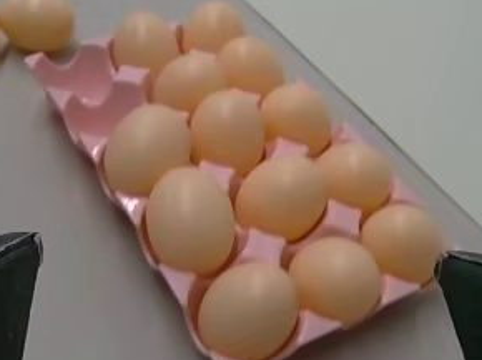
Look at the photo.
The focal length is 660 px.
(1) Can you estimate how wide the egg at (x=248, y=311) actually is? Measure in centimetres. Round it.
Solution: ~4 cm
